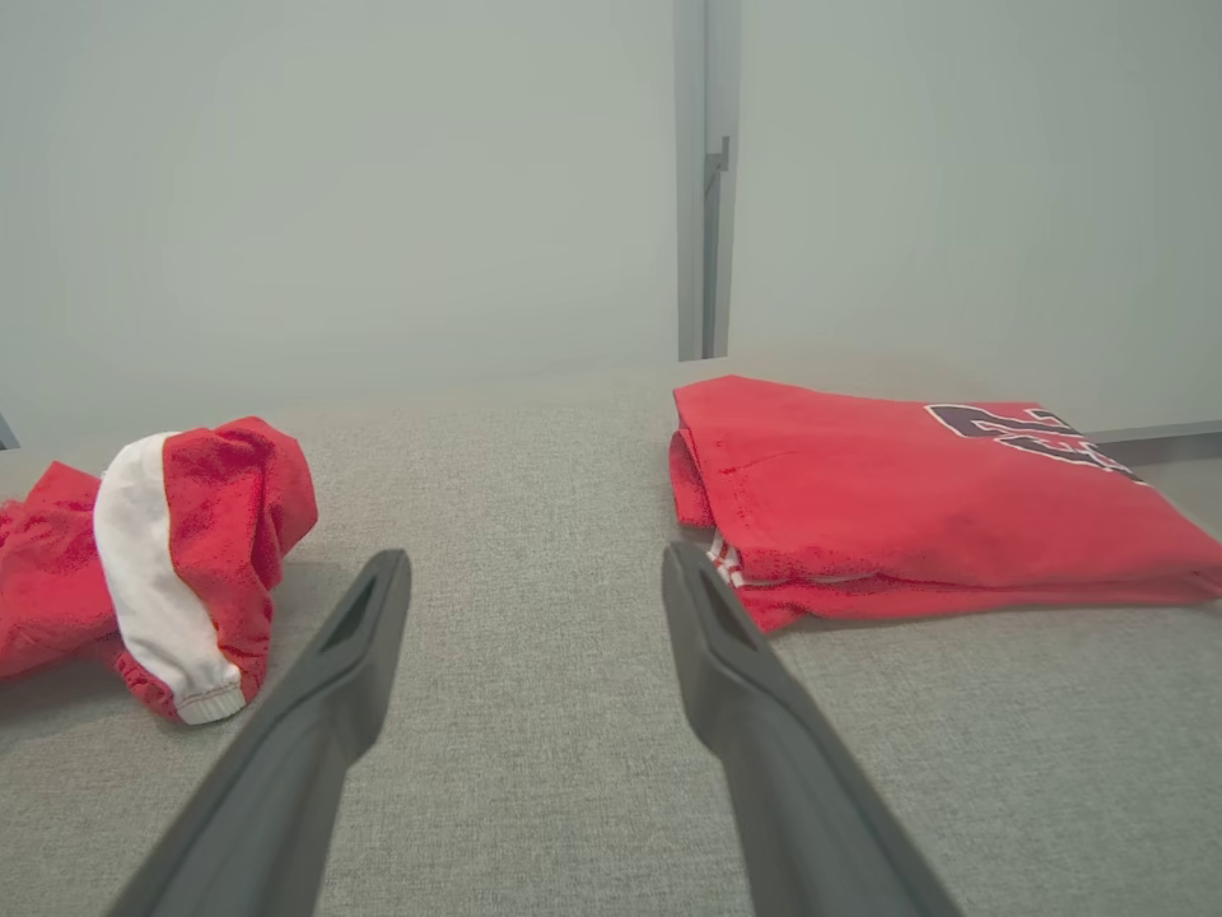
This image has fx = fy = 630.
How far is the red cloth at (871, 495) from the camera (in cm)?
27.1
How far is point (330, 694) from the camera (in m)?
0.077
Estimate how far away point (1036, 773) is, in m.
0.198
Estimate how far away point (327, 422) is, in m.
0.483
